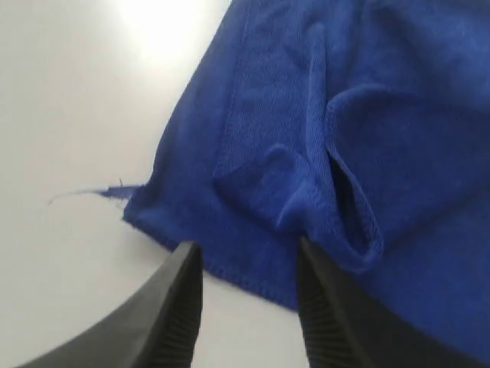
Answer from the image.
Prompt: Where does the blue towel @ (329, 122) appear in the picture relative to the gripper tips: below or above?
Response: In the picture, the blue towel @ (329, 122) is above the gripper tips.

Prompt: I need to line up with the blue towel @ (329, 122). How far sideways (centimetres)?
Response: Something like 6.2 centimetres right.

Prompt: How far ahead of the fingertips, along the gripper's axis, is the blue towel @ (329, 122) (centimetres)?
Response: About 17.2 centimetres along the axis.

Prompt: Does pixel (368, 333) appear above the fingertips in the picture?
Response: No.

